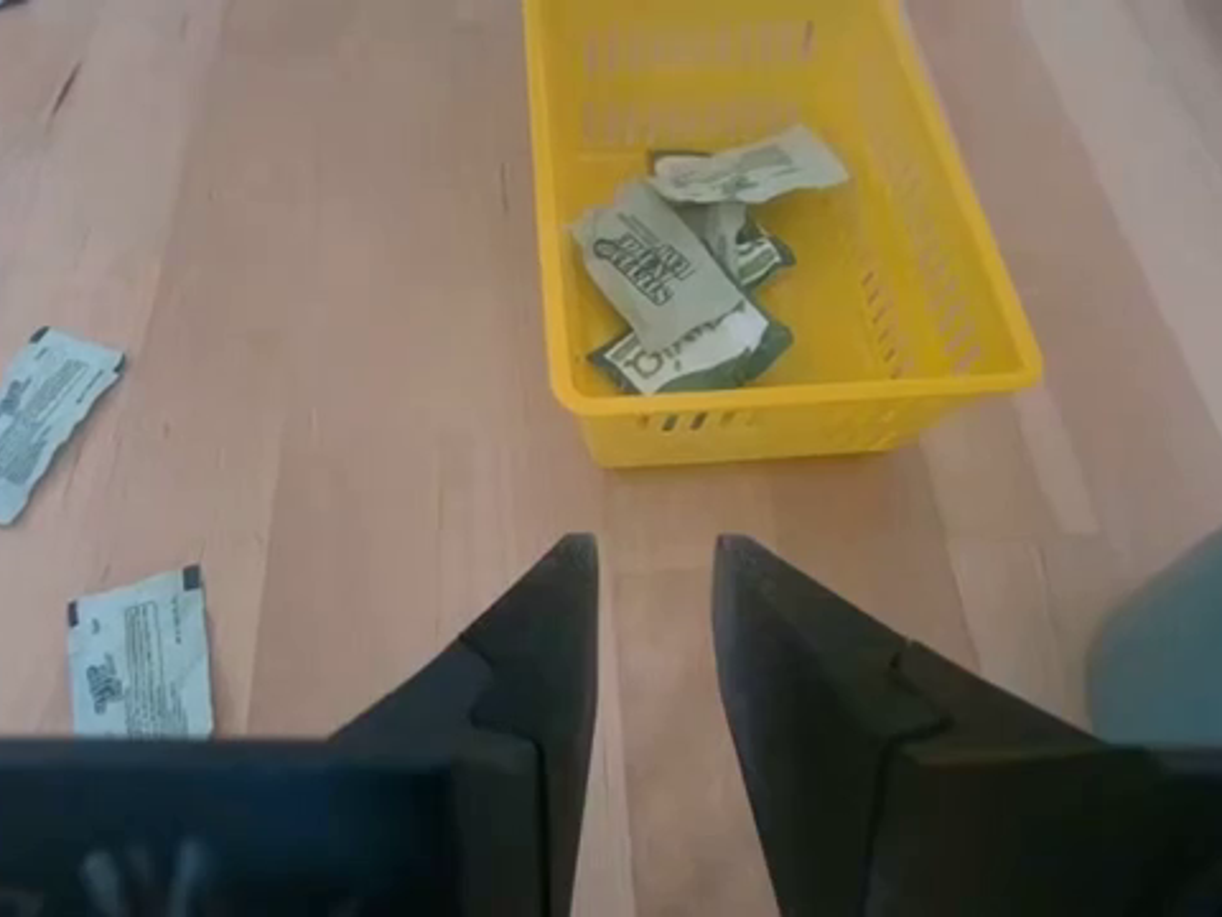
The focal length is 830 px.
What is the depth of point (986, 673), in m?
0.211
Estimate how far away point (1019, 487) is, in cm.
23.6
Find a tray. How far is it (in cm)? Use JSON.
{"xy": [968, 327], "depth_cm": 20.9}
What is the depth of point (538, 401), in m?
0.247
